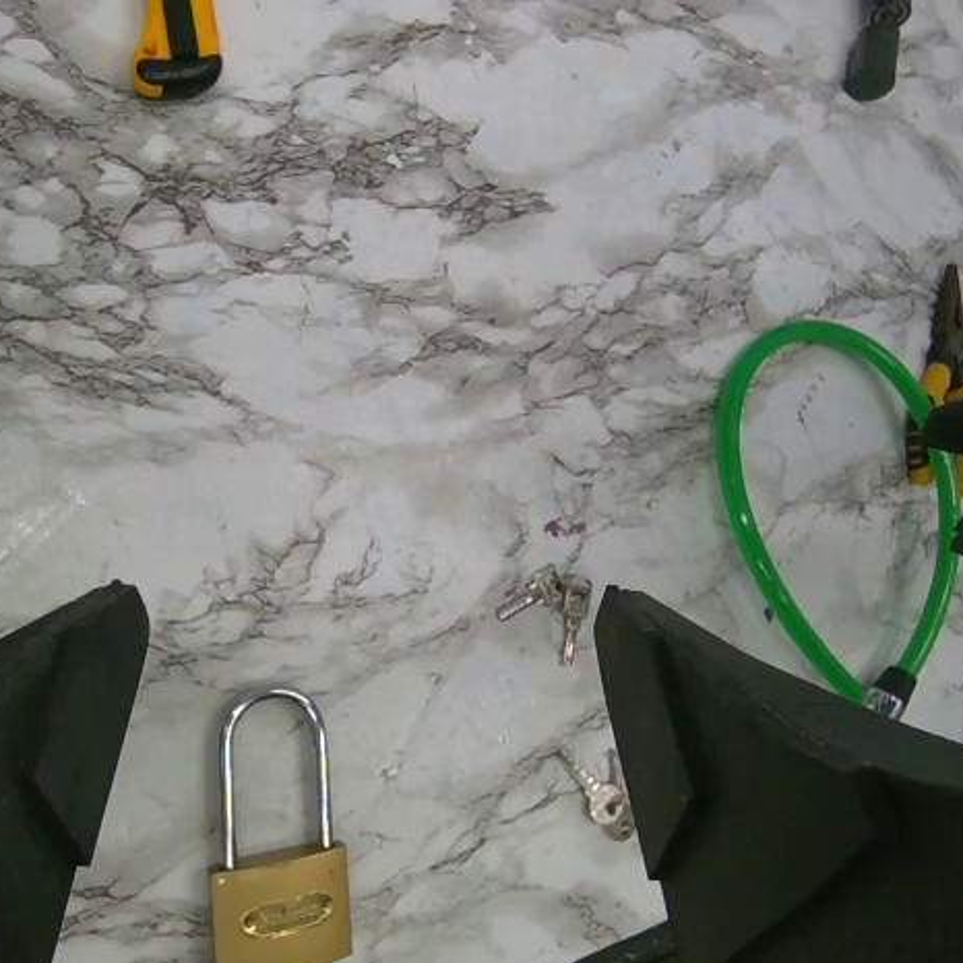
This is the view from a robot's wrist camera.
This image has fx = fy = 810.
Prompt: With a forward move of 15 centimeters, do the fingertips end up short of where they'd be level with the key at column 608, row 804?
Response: nope

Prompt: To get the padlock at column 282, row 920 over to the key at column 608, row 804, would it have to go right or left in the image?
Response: right

